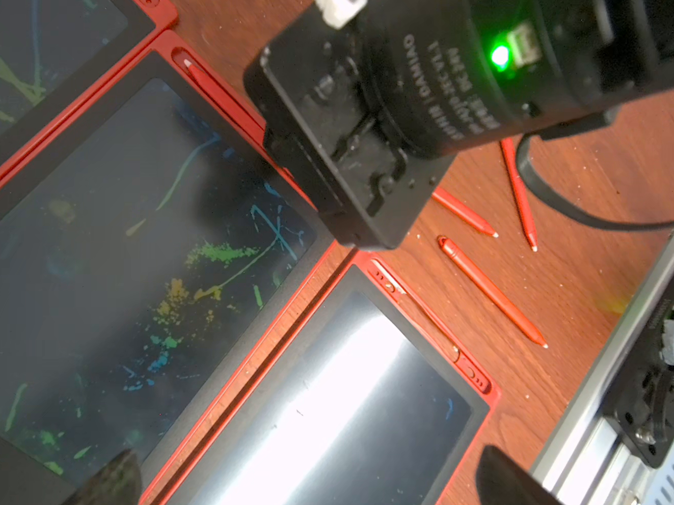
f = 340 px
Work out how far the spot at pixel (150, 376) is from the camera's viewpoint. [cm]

16.6 centimetres

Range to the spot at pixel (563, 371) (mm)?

268 millimetres

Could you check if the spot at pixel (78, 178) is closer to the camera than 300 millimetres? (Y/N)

Y

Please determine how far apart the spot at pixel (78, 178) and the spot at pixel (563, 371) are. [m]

0.338 metres

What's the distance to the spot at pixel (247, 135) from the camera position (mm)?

193 millimetres

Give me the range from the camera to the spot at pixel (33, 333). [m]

0.150 metres

